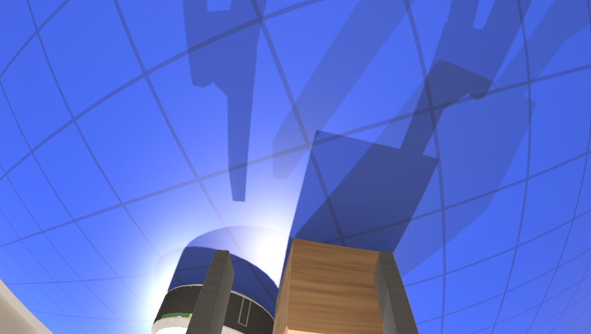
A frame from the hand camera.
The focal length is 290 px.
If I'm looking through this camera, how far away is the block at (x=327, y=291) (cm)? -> 12.0 cm
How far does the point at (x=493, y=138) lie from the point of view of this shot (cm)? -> 11.6 cm
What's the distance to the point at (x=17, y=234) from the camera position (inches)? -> 6.9 in
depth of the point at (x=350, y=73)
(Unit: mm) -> 108 mm
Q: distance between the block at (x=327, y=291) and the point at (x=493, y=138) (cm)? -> 10.6 cm
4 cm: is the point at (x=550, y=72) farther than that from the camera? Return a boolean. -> true
